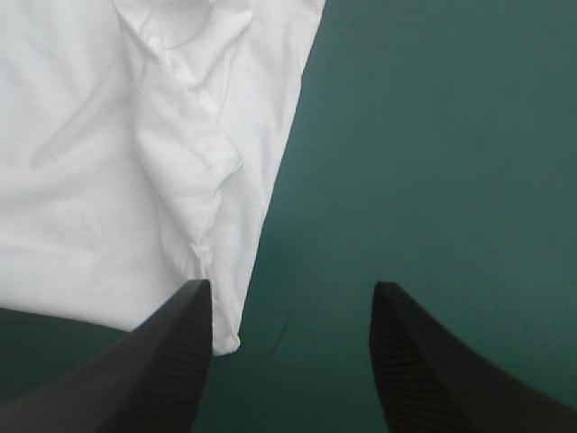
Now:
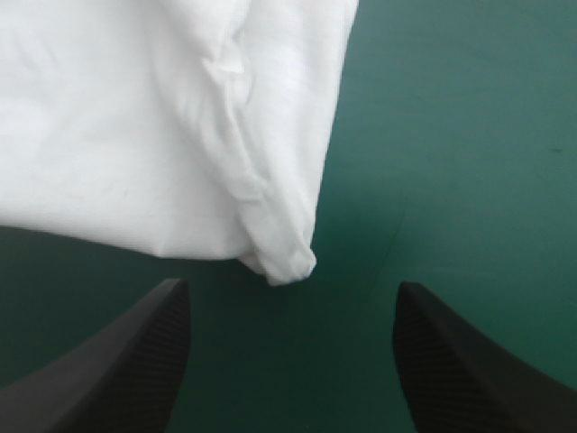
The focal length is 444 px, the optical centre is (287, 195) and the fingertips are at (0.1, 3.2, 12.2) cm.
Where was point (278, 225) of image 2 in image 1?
[220, 322]
